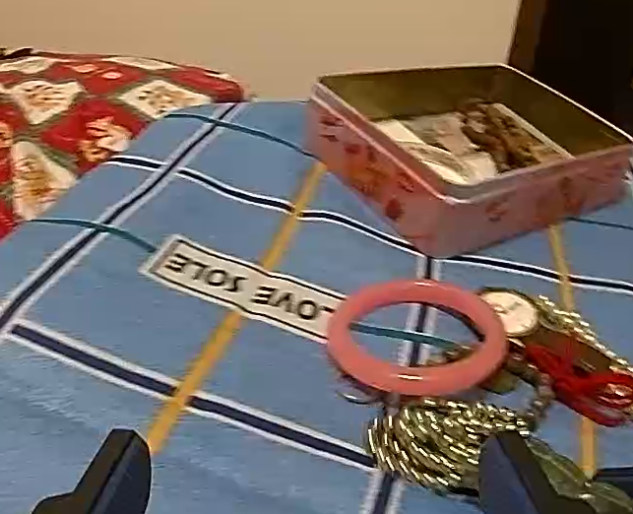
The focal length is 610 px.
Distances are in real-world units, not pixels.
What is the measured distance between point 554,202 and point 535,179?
36mm

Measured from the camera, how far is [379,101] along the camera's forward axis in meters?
0.443

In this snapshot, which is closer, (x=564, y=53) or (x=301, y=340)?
(x=301, y=340)

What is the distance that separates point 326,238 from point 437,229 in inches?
2.34

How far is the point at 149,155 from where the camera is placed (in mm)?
355

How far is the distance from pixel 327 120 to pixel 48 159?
192 millimetres

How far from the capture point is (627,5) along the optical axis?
8.571 feet

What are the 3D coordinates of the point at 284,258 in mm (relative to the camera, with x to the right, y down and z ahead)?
(-16, 1, 303)

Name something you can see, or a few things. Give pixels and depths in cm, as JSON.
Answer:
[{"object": "blue plaid cloth", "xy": [267, 491], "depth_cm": 18.5}]

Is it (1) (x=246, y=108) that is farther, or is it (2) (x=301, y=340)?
(1) (x=246, y=108)

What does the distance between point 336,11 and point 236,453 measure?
134.2 centimetres

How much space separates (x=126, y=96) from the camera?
1.623ft

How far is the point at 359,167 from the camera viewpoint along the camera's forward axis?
14.37 inches

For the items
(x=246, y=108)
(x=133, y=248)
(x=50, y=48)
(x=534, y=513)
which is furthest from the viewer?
(x=50, y=48)

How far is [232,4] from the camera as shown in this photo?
1.376m

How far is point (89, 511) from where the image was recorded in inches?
3.33

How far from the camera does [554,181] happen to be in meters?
0.347

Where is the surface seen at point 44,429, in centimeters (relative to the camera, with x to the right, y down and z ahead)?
(-9.4, 5.9, 18.8)
